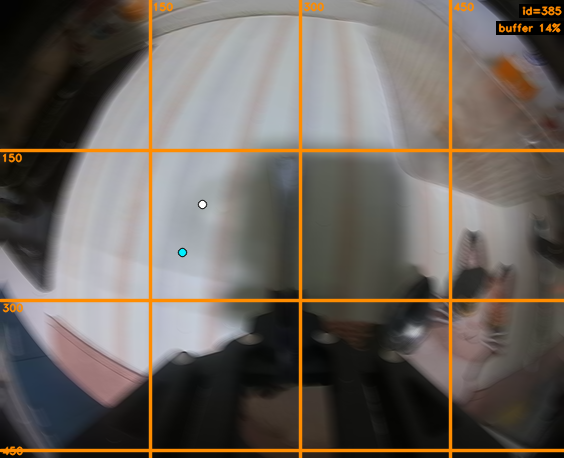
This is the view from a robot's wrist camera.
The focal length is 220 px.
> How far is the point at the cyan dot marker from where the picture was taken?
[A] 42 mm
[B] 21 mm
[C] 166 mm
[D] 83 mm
[C] 166 mm
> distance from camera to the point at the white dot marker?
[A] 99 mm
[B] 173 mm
[B] 173 mm
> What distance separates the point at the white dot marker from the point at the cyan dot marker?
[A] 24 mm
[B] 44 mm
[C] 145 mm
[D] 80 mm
[B] 44 mm
